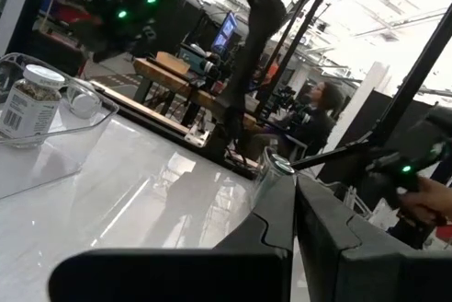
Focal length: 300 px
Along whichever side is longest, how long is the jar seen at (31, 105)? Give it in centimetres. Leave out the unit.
10.3
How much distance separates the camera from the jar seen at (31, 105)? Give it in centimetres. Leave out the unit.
40.6
